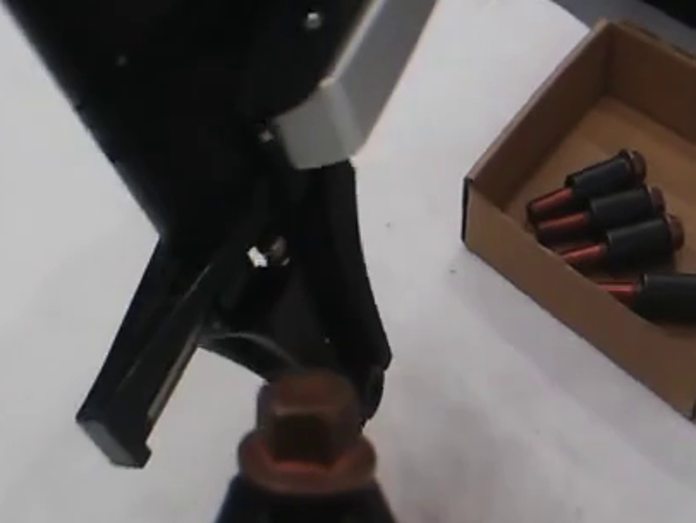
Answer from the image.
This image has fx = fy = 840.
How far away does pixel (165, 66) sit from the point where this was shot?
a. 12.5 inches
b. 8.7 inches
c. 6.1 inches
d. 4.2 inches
b
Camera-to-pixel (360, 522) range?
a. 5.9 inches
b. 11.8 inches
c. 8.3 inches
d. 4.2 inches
d
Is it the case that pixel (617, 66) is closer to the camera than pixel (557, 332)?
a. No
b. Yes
a
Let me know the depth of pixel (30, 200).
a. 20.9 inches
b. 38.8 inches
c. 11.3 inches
a
